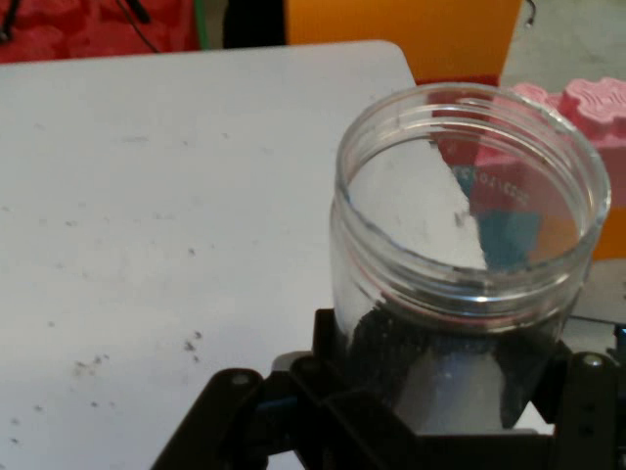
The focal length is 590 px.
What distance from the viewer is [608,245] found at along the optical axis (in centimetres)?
116.9

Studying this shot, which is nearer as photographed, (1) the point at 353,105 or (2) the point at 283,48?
(1) the point at 353,105

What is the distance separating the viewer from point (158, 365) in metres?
0.412

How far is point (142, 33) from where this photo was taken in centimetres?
83.8

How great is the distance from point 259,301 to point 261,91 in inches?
11.41

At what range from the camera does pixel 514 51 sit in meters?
1.726

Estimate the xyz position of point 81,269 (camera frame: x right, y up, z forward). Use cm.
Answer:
(-18.4, -2.8, 47.4)

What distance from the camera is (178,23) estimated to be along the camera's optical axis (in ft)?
2.972

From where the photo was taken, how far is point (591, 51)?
171.7cm

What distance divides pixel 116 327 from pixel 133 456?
0.102 meters

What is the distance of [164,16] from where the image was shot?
892 mm

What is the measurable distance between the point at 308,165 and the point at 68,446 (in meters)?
0.311

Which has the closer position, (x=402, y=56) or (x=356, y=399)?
(x=356, y=399)

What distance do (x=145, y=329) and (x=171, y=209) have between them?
12.8 centimetres

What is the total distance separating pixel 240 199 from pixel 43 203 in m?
0.173

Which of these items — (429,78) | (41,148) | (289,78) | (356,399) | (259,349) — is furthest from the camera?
(429,78)

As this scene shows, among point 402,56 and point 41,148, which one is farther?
point 402,56

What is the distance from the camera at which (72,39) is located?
2.887ft

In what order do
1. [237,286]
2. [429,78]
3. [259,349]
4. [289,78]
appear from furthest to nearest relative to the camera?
[429,78]
[289,78]
[237,286]
[259,349]

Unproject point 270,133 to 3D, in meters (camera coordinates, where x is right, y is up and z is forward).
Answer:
(-0.044, 0.102, 0.597)

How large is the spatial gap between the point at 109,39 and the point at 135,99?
0.774 ft

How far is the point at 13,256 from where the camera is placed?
0.485m

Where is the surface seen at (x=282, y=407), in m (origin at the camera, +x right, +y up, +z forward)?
(-0.007, -0.040, 0.137)
